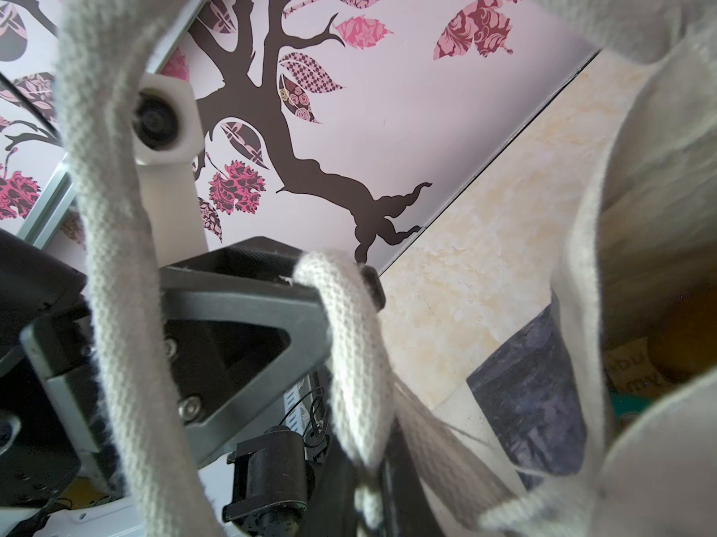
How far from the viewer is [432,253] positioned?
49.5 cm

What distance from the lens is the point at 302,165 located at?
0.487m

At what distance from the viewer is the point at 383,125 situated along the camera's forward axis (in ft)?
1.597

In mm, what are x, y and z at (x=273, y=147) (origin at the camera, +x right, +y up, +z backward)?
(-130, 176, -461)

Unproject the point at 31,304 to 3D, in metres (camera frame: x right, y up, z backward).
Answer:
(-0.154, -0.016, -0.147)

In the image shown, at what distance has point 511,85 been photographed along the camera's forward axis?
20.01 inches

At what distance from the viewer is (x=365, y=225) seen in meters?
0.579

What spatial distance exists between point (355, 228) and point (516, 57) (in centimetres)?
38.7

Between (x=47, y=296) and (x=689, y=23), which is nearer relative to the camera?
(x=689, y=23)

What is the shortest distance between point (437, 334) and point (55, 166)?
21.69 inches

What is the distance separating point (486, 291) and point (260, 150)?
1.249ft

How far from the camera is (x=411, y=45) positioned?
434 mm

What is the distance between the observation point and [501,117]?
1.755 ft

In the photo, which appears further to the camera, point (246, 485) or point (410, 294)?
point (410, 294)

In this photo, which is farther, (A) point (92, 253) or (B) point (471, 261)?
(B) point (471, 261)

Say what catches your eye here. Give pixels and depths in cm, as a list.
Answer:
- strap handle (358, 354): 7.4 cm

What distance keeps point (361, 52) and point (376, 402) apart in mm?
476

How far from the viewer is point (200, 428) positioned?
0.360 ft
